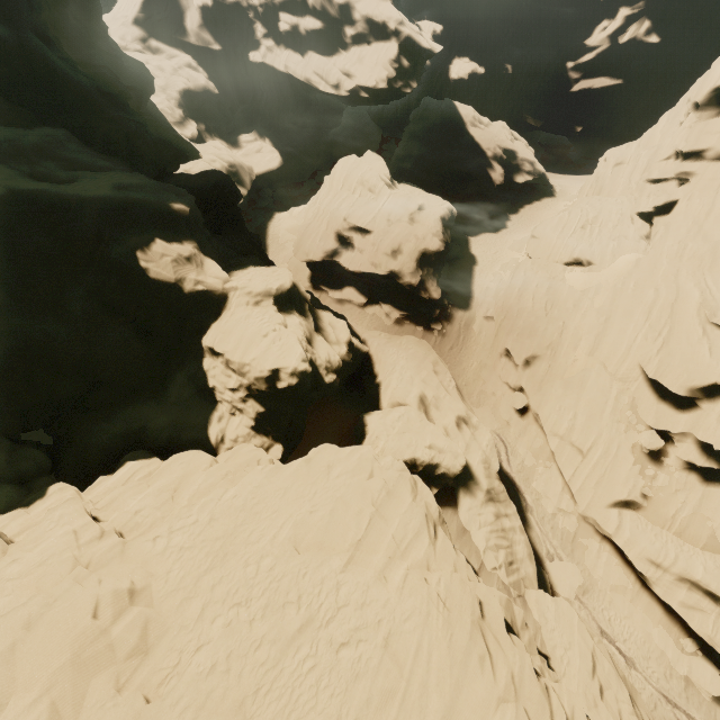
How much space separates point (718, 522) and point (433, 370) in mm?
19354

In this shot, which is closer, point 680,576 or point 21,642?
point 21,642

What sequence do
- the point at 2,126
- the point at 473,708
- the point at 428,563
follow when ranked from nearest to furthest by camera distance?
the point at 473,708
the point at 428,563
the point at 2,126

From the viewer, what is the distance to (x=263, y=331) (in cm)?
1944

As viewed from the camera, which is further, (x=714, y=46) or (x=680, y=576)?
(x=714, y=46)

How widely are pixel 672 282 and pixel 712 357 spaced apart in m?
8.48

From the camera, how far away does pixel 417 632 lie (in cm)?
1206

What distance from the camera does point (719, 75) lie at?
2994 centimetres

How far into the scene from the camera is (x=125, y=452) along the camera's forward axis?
18406 mm

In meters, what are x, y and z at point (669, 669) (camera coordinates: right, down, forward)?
(18.90, 18.90, 21.95)

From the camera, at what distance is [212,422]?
63.0 feet

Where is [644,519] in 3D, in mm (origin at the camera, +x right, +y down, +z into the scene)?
(18777, 10523, 23797)

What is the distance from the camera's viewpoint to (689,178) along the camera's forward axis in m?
34.0

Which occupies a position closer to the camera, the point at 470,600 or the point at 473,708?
the point at 473,708

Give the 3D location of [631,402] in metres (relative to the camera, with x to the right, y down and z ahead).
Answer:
(19.48, 3.02, 25.81)

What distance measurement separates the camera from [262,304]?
20.8 metres

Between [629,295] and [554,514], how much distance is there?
61.1 feet

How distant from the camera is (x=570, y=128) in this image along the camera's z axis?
6512 cm

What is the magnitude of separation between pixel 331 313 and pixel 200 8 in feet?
157

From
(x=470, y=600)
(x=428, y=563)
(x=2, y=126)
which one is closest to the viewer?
(x=470, y=600)

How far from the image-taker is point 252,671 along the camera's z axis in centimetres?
1097

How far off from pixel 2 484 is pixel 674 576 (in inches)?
1371

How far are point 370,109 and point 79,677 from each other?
253 ft
